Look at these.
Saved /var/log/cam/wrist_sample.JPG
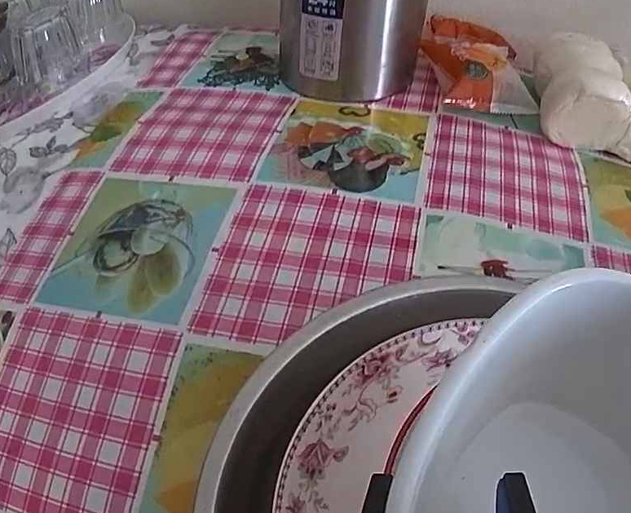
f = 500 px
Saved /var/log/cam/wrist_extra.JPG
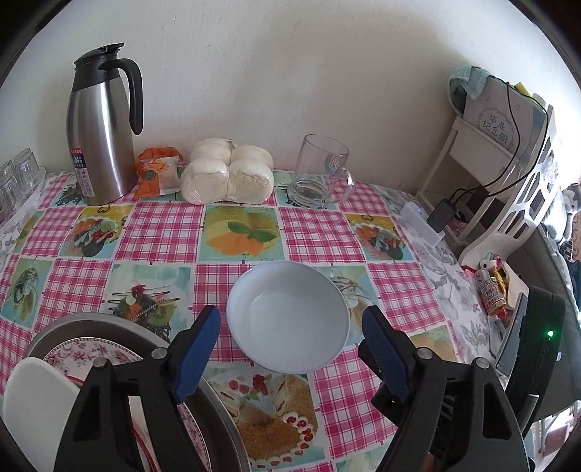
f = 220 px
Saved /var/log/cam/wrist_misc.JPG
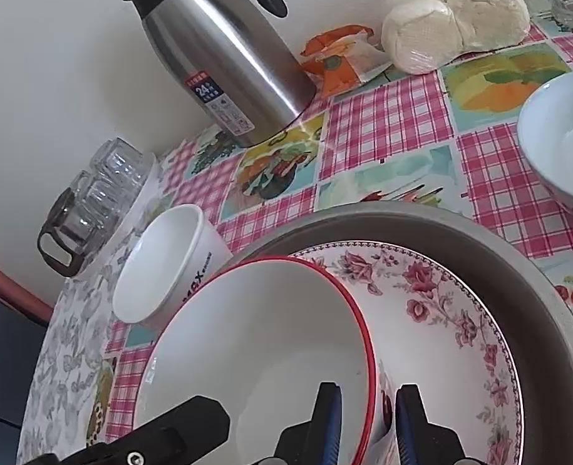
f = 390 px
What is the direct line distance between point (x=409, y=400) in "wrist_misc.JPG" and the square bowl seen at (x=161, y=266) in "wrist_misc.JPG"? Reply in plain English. Close to 12.3in.
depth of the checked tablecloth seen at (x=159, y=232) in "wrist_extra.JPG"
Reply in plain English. Somewhere near 11.1in.
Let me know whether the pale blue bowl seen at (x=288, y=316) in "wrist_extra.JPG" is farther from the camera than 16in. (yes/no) No
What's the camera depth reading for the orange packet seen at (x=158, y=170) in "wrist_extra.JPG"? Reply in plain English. Roughly 12.2in.
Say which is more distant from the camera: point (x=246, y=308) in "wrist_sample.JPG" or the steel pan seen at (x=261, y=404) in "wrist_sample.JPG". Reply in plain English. Point (x=246, y=308) in "wrist_sample.JPG" sits farther back.
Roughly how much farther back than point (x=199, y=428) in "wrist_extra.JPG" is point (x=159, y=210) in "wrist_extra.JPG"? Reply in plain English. 7.9in behind.
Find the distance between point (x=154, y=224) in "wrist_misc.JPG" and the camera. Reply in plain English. 14.1in.
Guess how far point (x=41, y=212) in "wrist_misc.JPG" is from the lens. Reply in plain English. 37.2in from the camera.
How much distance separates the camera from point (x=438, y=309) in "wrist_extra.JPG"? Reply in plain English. Looks like 12.1in.
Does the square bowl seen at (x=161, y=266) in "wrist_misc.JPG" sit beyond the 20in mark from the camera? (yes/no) No
